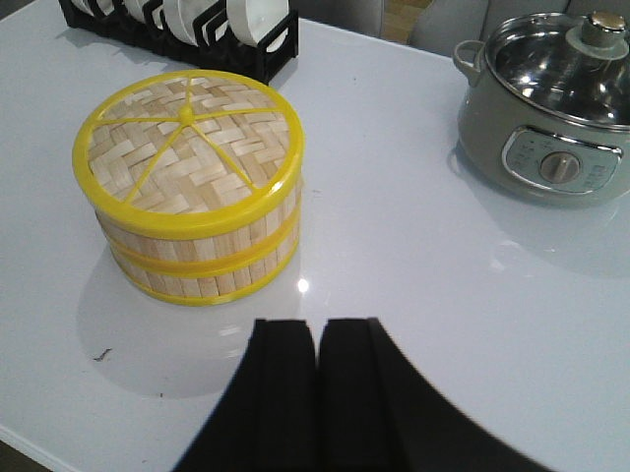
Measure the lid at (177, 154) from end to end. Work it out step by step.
Actual size ≈ 21.5 cm
Opposite edges: (73, 154), (301, 154)
Size in the image = 301 − 73 = 228 px
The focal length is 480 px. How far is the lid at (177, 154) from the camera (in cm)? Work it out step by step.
Depth = focal length × actual size ÷ size in the image = 480 × 21.5 ÷ 228 = 45.3 cm
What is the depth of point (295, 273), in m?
0.551
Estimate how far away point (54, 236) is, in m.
0.568
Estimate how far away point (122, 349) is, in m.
0.484
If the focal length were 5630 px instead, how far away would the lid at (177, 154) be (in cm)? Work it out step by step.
Depth = focal length × actual size ÷ size in the image = 5630 × 21.5 ÷ 228 = 530.9 cm
